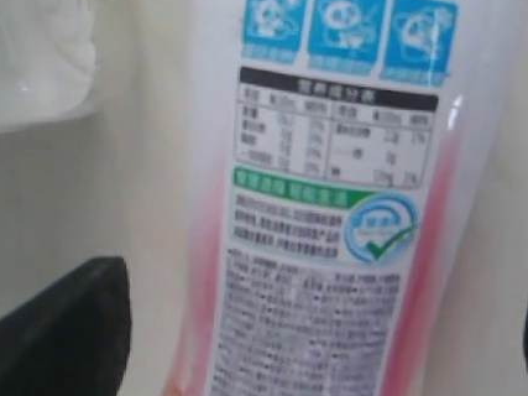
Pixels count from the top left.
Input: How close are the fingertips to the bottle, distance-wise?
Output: Around 1.2 inches.
